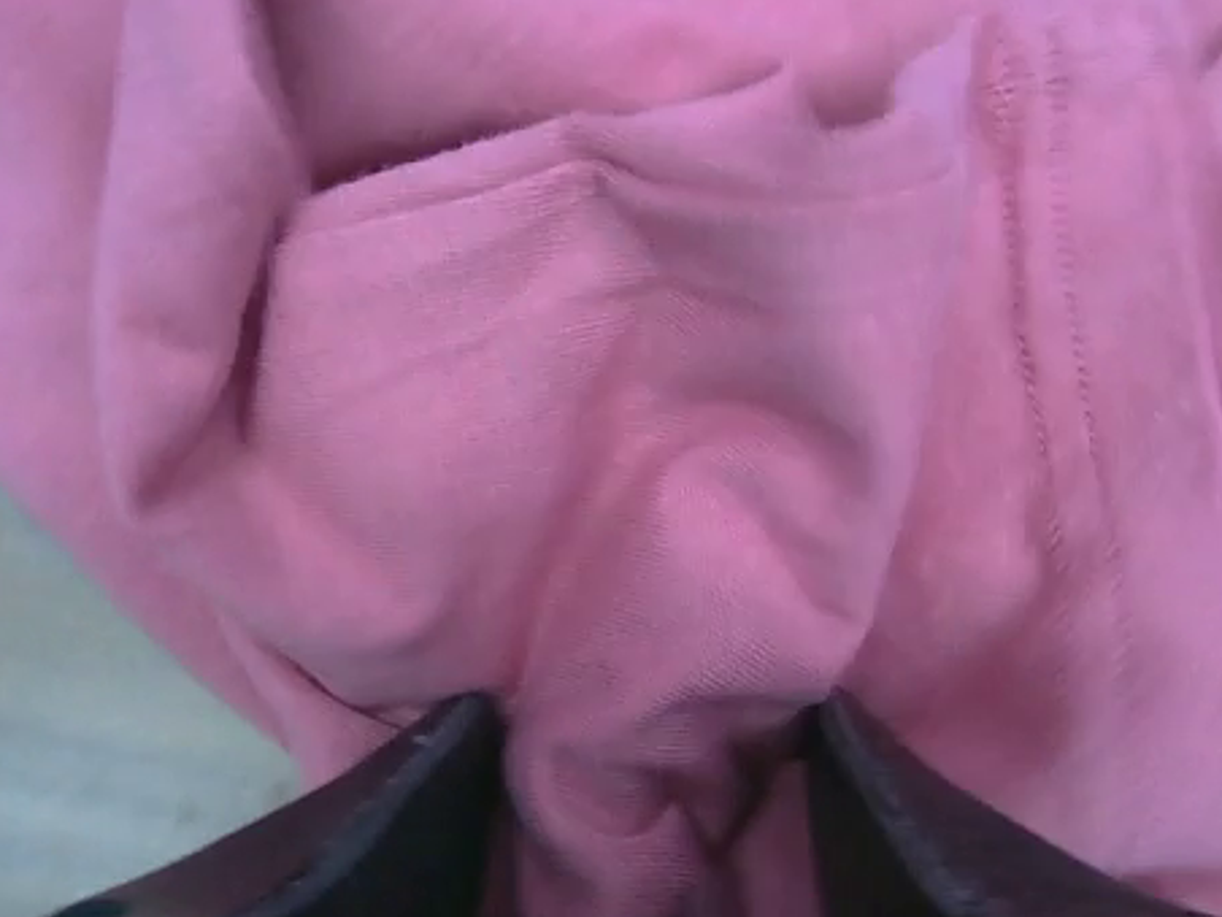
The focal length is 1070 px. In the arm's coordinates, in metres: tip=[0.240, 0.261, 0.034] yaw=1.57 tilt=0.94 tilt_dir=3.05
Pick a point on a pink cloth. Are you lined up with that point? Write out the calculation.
Pink cloth: at (652, 737)
Where the gripper would land, going straight down: (646, 718)
Error right in the image ~ -0.001 m
Error up in the image ~ 0.000 m
Image right, in the arm's axes = (cos(yaw), sin(yaw)) = (cos(1.57), sin(1.57)) = (0.001, 1.000)
Image up, in the arm's axes = (-sin(yaw), cos(yaw)) = (-1.000, 0.001)
Move = error right * image right + error up * image up = -0.001 * (0.001, 1.000) + 0.000 * (-1.000, 0.001) = (0.000, -0.001) m
Goal = tip + move = (0.240, 0.261) + (0.000, -0.001) = (0.240, 0.260) m
Length of the move = sqrt(0.000**2 + (-0.001)**2) = 0.001 m
Lined up (within 0.02 m)? 0.001 < 0.02, so yes
